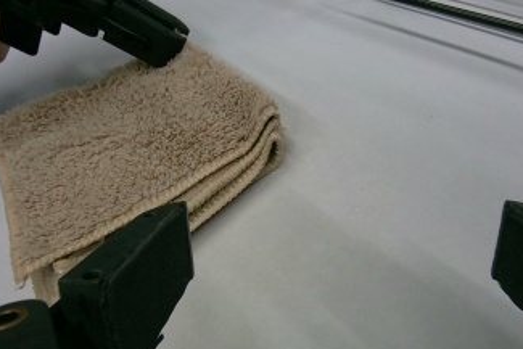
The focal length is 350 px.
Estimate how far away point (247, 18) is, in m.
0.25
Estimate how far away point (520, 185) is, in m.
0.14
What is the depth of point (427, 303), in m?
0.12
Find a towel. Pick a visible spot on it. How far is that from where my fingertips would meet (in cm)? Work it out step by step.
Where the fingertips would meet: at (337, 219), depth ≈ 11.2 cm
Towel: at (144, 140), depth ≈ 17.4 cm
Forward = object depth - fingertip depth = 17.4 - 11.2 = 6.2 cm
Right of the fingertips ≈ -9.2 cm
Down from the fingertips ≈ -3.5 cm
Straight-line distance = √(forward² + right² + down²) = √(6.2² + (-9.2)² + (-3.5)²) = 11.6 cm
